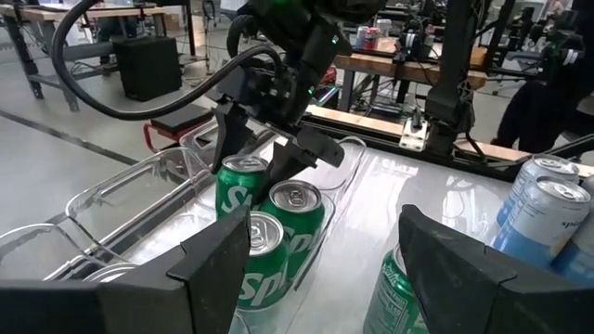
Is it pixel (225,220) or pixel (105,22) that's closer to the camera?
A. pixel (105,22)
B. pixel (225,220)
Answer:
B.
Which one is less deep in the scene, pixel (424,19) or pixel (397,223)?
A. pixel (424,19)
B. pixel (397,223)
Answer:
B.
depth from camera for pixel (31,16)
A. 392 centimeters
B. 278 centimeters
Answer:
B.
What depth does the camera see pixel (16,209) at?
A. 171 centimeters
B. 484 centimeters
C. 288 centimeters
D. 816 centimeters
Answer:
A.
